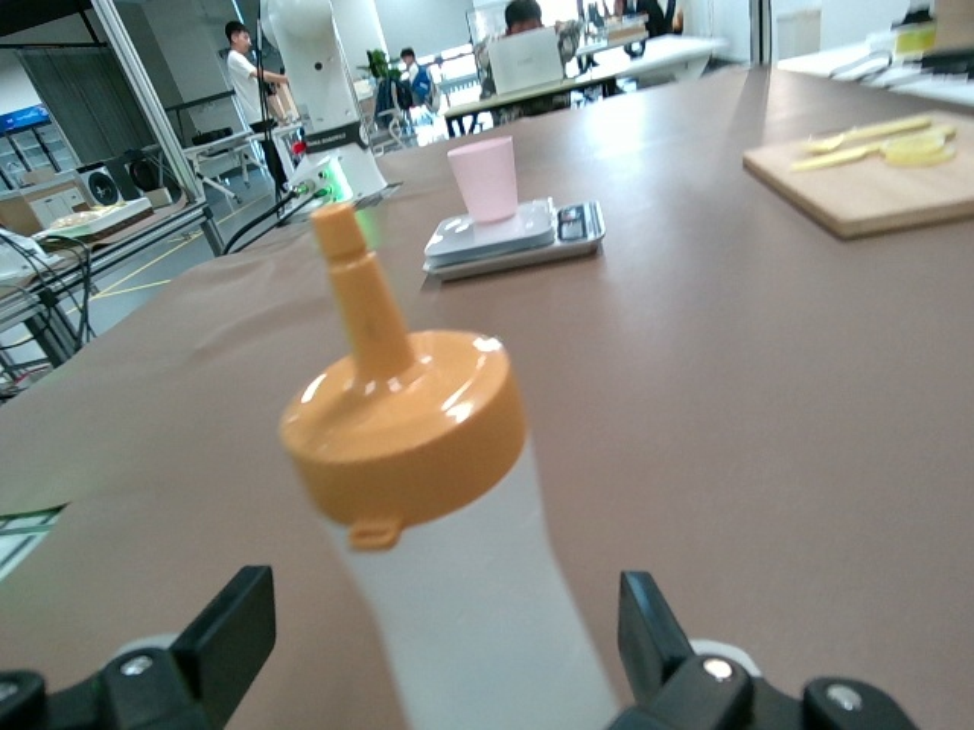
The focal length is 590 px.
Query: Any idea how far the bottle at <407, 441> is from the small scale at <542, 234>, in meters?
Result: 0.538m
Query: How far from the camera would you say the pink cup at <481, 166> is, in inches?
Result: 25.5in
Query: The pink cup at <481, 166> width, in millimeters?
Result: 64mm
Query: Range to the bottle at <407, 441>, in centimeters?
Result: 11.0cm
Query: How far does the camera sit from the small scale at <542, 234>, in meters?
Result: 0.621m
